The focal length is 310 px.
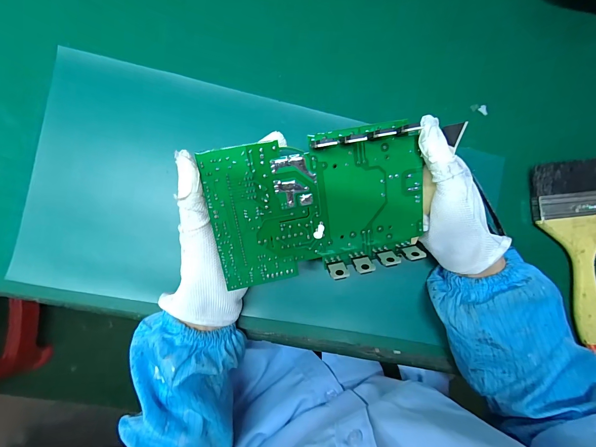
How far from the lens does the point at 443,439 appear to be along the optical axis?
208 millimetres

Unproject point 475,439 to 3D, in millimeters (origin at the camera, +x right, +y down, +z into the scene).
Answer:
(117, 143, 205)

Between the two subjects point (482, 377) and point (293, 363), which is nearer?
point (482, 377)

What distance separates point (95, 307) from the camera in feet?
0.991

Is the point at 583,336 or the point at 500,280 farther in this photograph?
the point at 583,336

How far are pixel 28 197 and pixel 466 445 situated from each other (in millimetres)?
416

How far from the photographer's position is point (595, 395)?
0.280 metres

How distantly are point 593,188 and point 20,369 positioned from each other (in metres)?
1.308

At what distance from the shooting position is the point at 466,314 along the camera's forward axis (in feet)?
0.921

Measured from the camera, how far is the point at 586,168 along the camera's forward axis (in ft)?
1.100

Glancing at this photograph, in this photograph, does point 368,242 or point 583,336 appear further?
point 583,336

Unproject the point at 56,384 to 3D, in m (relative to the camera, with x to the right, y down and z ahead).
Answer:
(-0.735, 0.489, 0.941)

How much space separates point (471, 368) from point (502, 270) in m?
0.104

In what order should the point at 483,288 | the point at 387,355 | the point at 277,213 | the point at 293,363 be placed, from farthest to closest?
the point at 293,363 → the point at 387,355 → the point at 483,288 → the point at 277,213

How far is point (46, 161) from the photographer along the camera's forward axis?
0.301 m

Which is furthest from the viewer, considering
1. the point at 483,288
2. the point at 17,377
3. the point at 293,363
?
the point at 17,377

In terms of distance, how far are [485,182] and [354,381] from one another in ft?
0.901

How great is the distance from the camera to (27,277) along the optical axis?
0.963 ft

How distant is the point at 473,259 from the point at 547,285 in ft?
0.217

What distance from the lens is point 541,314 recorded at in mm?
267

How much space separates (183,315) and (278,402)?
17.9 cm

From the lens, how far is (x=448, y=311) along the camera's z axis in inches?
11.55

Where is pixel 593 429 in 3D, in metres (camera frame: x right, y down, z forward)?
(0.232, 0.162, 0.242)
